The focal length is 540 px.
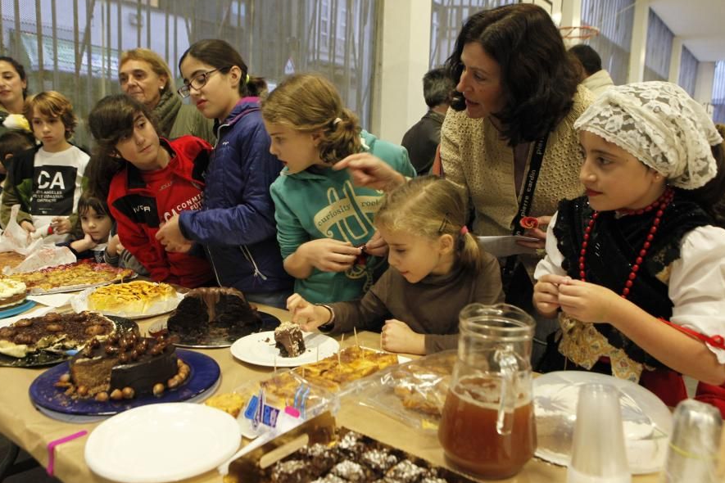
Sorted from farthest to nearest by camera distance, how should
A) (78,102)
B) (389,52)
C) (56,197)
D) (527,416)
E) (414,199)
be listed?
1. (389,52)
2. (78,102)
3. (56,197)
4. (414,199)
5. (527,416)

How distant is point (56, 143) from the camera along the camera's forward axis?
324 centimetres

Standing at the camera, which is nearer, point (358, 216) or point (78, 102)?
point (358, 216)

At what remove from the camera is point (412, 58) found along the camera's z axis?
552 centimetres

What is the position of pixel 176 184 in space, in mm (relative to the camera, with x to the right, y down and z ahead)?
(-813, -248, 2368)

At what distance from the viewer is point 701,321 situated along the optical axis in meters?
1.09

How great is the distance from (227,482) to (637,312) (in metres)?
0.85

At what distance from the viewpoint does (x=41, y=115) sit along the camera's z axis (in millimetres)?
3114

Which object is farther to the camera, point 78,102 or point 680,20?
point 680,20

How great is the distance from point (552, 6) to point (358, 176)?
666cm

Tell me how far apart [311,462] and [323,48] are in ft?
16.8

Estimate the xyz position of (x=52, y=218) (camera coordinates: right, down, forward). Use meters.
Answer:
(-1.82, -0.14, 3.16)

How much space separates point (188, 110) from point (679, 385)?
2728mm

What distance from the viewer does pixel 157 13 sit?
415cm

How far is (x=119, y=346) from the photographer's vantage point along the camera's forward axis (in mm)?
1342

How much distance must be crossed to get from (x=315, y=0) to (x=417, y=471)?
5.21 m

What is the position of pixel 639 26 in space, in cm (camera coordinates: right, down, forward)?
(494, -384, 979)

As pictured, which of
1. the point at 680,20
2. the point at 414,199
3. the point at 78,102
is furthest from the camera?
the point at 680,20

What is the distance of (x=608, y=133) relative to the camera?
46.6 inches

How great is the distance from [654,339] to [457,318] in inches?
24.7

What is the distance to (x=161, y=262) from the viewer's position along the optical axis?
97.4 inches

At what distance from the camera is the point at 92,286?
2.23 meters

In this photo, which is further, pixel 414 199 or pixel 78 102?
pixel 78 102
